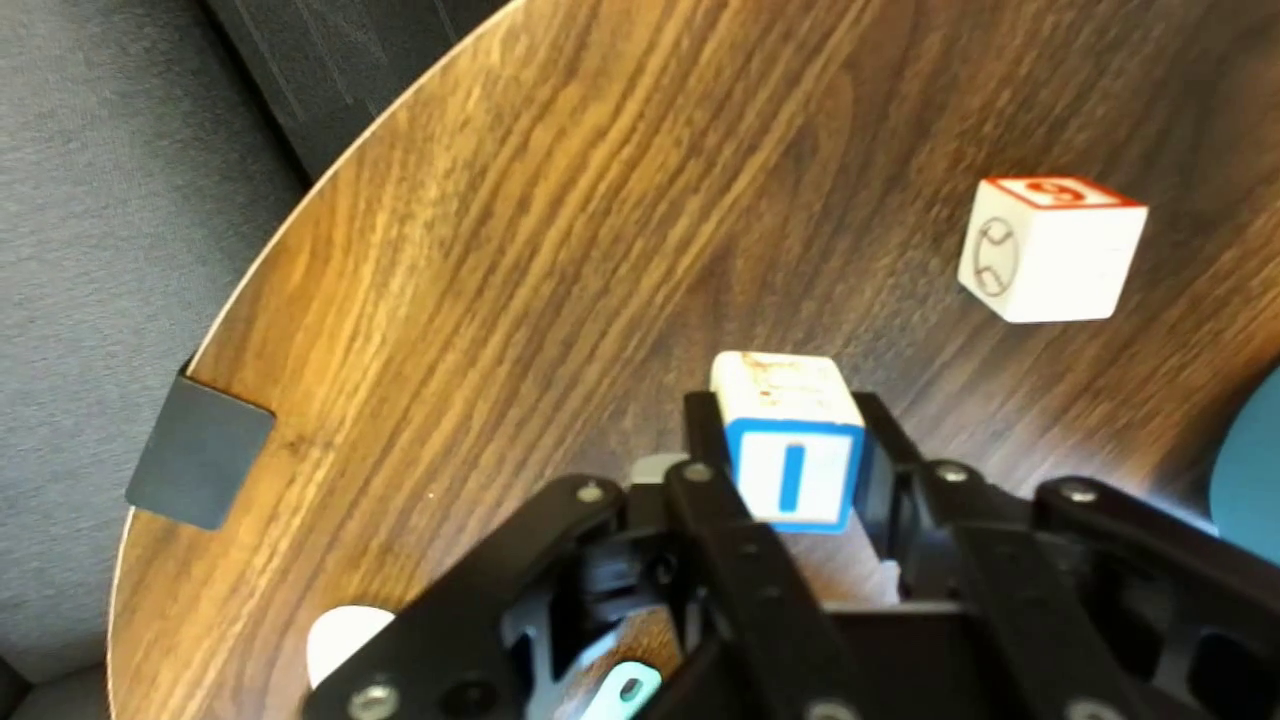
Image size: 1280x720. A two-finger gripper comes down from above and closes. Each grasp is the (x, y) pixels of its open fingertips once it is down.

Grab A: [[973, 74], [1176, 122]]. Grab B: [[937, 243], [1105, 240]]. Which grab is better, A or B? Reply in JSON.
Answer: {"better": "B", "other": "misses"}

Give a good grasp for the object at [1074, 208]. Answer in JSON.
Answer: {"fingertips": [[981, 332], [1084, 122]]}

